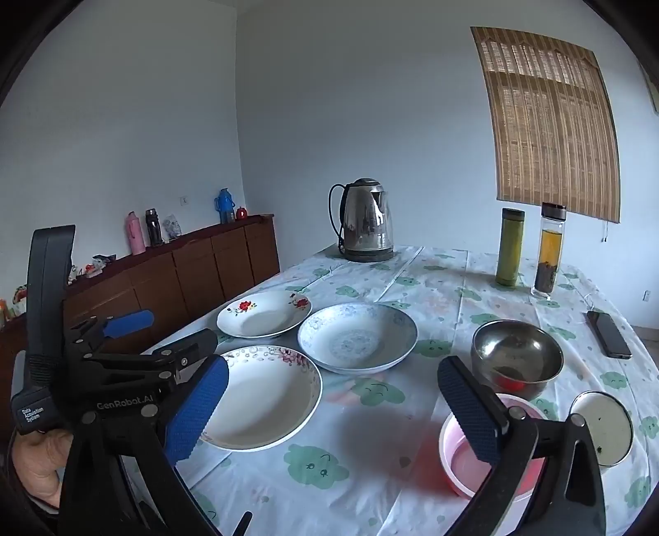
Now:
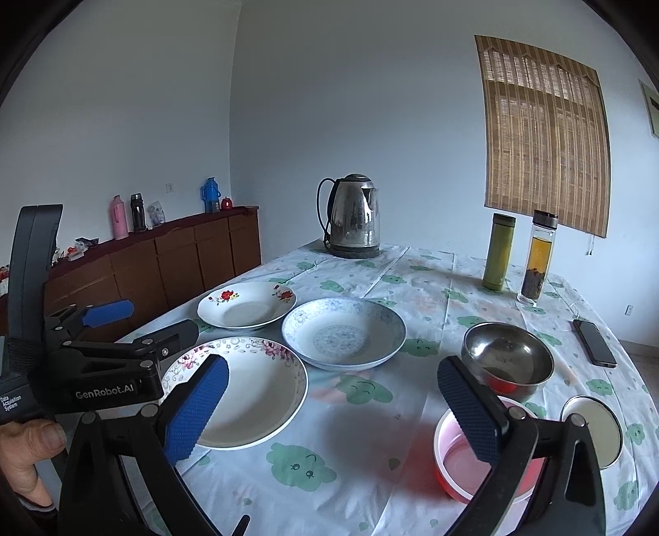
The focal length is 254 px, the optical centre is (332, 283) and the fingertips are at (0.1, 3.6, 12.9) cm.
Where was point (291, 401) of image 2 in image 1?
[307, 405]
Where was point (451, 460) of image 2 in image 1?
[459, 459]
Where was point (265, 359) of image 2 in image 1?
[281, 366]
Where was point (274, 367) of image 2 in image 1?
[290, 373]
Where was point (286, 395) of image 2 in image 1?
[302, 399]
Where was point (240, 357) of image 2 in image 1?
[258, 365]
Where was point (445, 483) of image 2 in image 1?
[450, 482]
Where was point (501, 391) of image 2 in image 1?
[509, 389]
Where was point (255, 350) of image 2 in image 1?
[272, 358]
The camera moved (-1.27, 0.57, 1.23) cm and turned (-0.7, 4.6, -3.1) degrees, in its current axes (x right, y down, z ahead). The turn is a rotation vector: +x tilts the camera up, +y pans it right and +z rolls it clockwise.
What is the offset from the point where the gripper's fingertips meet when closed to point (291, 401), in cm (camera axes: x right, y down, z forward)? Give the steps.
Same point in image 1: (307, 405)
Lens distortion: small
With the camera's turn undone = (307, 405) rotated by (0.7, -4.6, 3.1) degrees = (280, 401)
Shift in x = 280 − 291 = -11 px
Pixels from centre = 280 − 332 = -52 px
Depth = (focal length × move right − pixels from centre × move ahead) ÷ shift = (254 × (-1.27) − (-52) × 1.23) ÷ (-11) = (-322.58 − (-63.96)) ÷ (-11) = -258.62 ÷ (-11) = 23.5 cm
Right of the camera ≈ -4.1 cm
Down from the camera ≈ 11.9 cm
Offset = (right, down, depth) − fingertips = (-4.1, 11.9, 23.5) − (0.1, 3.6, 12.9) = (-4.2, 8.3, 10.6) cm
Would closing now pinch that exact spot? no
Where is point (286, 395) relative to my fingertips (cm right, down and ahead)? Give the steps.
Same point in image 1: (302, 399)
Lens distortion: too large to triangulate
Depth by eye ≈ 25.7 cm
Right of the camera ≈ -5.0 cm
Down from the camera ≈ 12.3 cm
Offset = (right, down, depth) − fingertips = (-5.0, 12.3, 25.7) − (0.1, 3.6, 12.9) = (-5.1, 8.7, 12.8) cm
Would closing now pinch that exact spot? no
